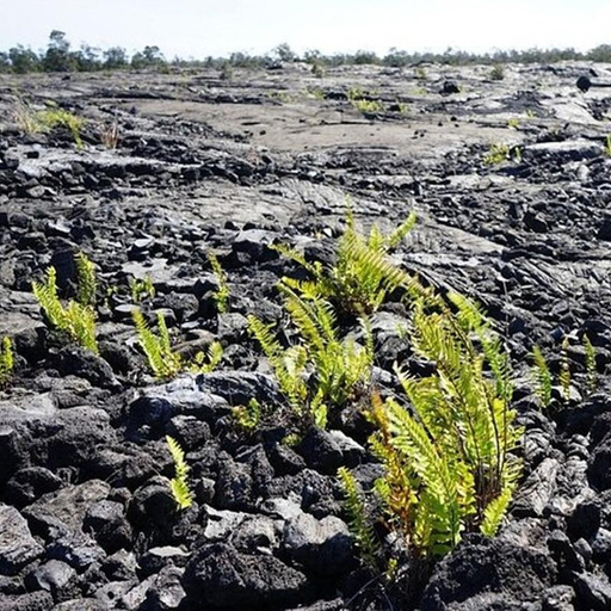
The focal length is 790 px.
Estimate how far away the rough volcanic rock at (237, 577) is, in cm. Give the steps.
Opposite edges: (181, 578), (307, 579)
Physical size ≈ 34.8 cm
Size in the image = √((307 − 181)² + (579 − 578)²) = 126 px
Distance = focal length × physical size ÷ size in the image = 790 × 34.8 ÷ 126 = 218.2 cm
